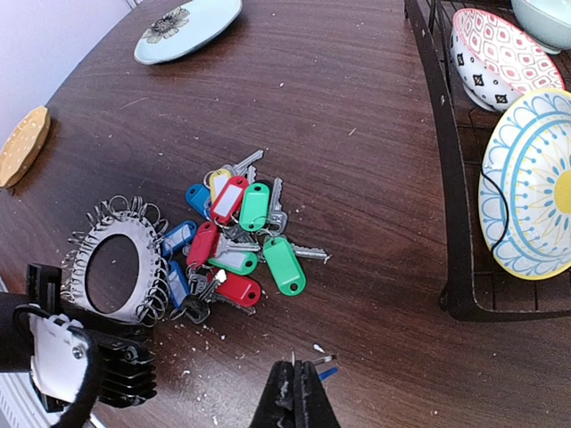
1. How far should the jaws open to grab the blue tag @ (197, 195)? [inches] Round it. Return JSON.
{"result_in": 1}
2. camera to the blue tag @ (197, 195) distance pls
[inches] Round it. Return JSON.
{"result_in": 11}
